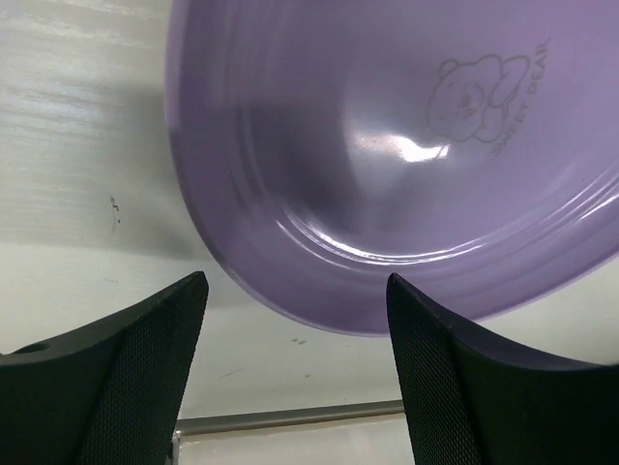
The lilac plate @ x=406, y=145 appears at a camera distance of 13.7 cm.
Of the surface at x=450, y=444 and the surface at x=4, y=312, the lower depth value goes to the surface at x=450, y=444.
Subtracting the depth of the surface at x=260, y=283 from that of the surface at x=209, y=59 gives -5.3 cm.
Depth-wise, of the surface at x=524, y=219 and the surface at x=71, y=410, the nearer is the surface at x=71, y=410.
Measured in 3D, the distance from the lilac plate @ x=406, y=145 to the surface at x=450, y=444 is 9.5 cm.
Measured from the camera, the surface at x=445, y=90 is 12.6 cm away.
